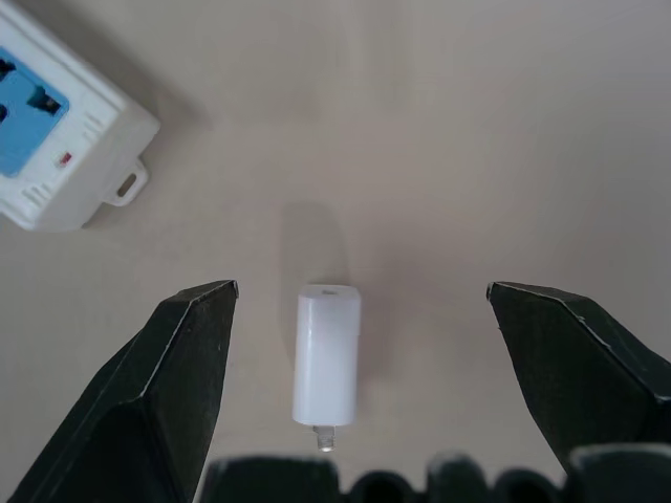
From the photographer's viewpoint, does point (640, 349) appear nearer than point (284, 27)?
Yes

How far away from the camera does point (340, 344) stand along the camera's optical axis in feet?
0.531

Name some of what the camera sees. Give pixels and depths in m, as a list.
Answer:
- small white rectangular plastic charger (325, 355): 0.162 m

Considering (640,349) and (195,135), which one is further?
(195,135)

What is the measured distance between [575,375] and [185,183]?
0.511ft

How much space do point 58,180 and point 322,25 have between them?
121mm

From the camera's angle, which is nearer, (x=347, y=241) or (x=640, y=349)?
(x=640, y=349)

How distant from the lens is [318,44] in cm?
17.7

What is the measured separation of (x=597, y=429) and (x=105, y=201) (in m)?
0.180

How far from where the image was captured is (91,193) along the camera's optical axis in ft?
0.517

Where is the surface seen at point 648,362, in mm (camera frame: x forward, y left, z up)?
(63, -49, -17)

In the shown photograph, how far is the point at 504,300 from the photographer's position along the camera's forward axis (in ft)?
0.317

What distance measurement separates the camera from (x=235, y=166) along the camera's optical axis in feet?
0.583

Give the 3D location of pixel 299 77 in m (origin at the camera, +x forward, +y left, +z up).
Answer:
(0.178, 0.013, 0.075)

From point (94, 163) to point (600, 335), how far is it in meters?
0.160

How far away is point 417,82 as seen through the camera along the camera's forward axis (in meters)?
0.183

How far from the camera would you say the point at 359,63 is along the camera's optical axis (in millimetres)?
179

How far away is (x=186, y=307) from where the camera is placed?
0.074 metres
